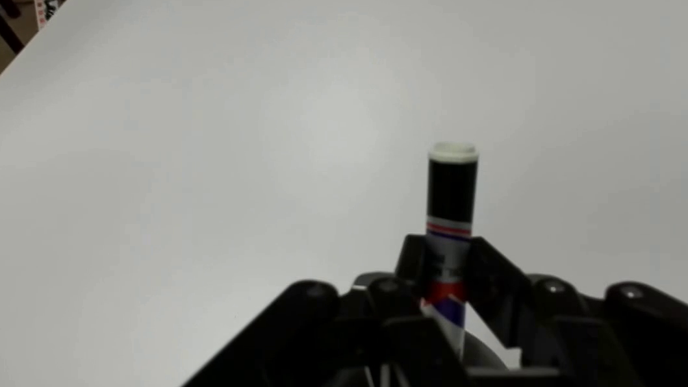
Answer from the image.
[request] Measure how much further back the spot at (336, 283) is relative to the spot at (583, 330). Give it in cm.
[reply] 25.4 centimeters
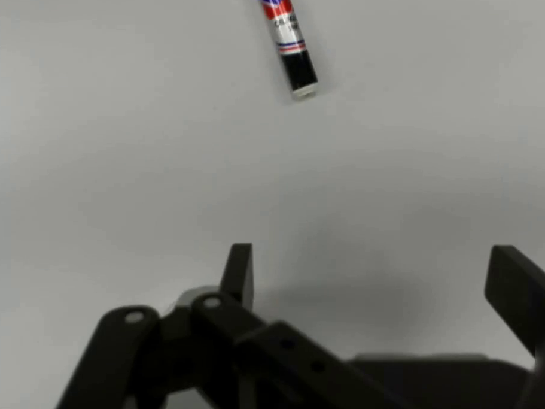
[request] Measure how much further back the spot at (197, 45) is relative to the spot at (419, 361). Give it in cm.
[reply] 16.5 centimeters
